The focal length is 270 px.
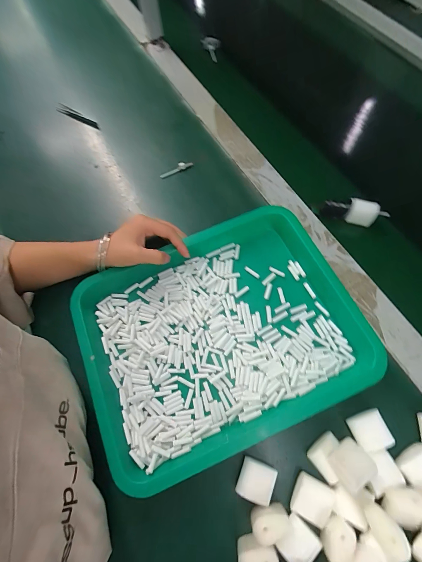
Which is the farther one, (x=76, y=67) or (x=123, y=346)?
(x=76, y=67)

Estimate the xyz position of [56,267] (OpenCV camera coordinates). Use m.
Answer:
(-0.206, -0.017, 0.359)

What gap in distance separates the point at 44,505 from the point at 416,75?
0.947 metres

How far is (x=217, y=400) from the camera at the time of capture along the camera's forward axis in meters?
0.323

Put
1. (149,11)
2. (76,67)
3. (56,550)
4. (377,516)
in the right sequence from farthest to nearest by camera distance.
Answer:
1. (76,67)
2. (149,11)
3. (377,516)
4. (56,550)

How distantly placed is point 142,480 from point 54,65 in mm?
1352

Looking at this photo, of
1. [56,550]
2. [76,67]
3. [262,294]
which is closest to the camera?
[56,550]

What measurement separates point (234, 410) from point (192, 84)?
594 millimetres

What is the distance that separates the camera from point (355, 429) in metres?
0.300

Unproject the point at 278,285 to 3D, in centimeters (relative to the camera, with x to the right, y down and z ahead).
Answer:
(9.3, 0.7, 37.4)

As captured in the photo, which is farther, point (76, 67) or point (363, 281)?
point (76, 67)

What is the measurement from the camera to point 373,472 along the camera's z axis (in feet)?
0.863

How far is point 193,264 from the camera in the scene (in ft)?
1.266

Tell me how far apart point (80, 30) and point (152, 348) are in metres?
0.991

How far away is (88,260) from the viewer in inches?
14.21

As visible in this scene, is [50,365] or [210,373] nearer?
[50,365]

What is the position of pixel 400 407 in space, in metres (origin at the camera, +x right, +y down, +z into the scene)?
(0.218, 0.145, 0.310)

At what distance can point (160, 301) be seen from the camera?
0.368 metres

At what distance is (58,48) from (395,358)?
1.327 meters

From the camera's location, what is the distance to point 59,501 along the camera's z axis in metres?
0.219

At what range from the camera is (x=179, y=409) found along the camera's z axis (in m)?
0.321

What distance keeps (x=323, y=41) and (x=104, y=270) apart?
32.21 inches

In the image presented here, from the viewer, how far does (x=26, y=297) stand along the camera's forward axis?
1.190 feet
